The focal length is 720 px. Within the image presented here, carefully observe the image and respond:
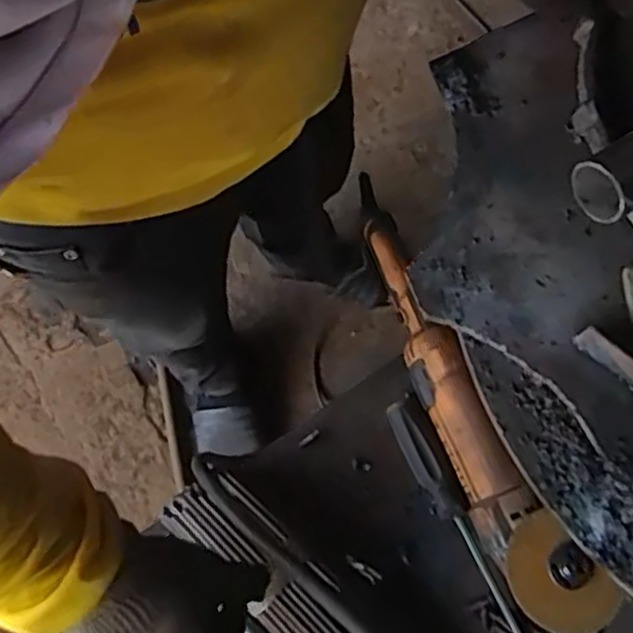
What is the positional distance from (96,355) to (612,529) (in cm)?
99.5

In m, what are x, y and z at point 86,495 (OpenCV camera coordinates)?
(-0.133, 0.103, 0.423)

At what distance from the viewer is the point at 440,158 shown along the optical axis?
134.1 cm

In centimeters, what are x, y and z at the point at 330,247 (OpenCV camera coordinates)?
(2.5, -12.2, 125.8)

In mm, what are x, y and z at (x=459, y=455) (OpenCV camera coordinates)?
(119, 115, 602)

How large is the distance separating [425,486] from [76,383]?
74.5 centimetres

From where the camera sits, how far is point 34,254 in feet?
1.437

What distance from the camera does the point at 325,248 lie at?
4.103 ft

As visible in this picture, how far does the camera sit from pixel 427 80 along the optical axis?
1.379 m

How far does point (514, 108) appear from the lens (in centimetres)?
38.6

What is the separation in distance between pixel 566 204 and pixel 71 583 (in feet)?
1.083

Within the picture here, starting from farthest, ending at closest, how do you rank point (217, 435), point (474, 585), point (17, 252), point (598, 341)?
point (217, 435) > point (474, 585) > point (17, 252) > point (598, 341)

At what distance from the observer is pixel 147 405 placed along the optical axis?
118.2 centimetres

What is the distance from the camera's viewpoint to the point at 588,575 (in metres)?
0.537

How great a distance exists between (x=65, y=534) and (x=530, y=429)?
0.825ft

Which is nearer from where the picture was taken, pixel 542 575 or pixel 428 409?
pixel 542 575

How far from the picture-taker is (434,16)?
4.779 feet

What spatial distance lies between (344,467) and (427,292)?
329 millimetres

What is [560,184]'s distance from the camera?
0.375m

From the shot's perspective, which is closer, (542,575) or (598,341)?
(598,341)

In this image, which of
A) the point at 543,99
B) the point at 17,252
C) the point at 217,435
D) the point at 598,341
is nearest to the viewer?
the point at 598,341

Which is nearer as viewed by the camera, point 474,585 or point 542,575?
point 542,575

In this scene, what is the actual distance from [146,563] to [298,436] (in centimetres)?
21.9
